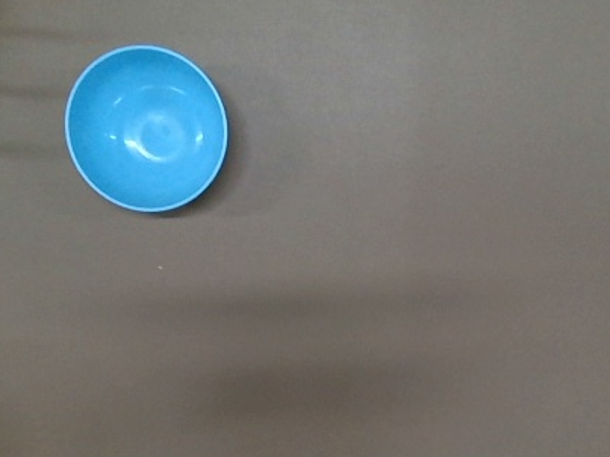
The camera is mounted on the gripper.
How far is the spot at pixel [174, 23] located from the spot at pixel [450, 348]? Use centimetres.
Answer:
40.0 centimetres
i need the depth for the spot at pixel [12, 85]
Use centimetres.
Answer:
55.4 centimetres
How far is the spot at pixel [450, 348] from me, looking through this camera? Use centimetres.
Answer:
57.1 centimetres
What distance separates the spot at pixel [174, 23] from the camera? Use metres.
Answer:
0.546 metres
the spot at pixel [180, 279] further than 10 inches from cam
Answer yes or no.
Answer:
yes
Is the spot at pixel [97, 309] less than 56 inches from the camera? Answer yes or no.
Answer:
yes
